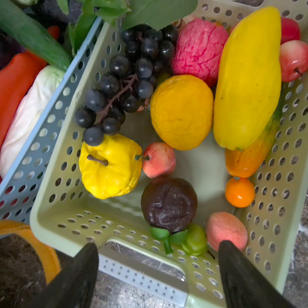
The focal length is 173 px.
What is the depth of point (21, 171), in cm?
16.6
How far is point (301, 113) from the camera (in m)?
0.164
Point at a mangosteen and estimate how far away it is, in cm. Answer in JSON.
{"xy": [168, 204], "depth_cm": 16.6}
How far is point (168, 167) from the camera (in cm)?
19.2
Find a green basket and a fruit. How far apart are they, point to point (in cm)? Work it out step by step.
Green basket: at (307, 112), depth ~ 16.2 cm
Fruit: at (181, 112), depth ~ 16.0 cm
Difference across the image ~ 11.9 cm
Depth difference = 16.2 - 16.0 = 0.2 cm
Straight-line distance = sqrt(difference across the image**2 + depth difference**2) = sqrt(11.9**2 + 0.2**2) = 11.9 cm
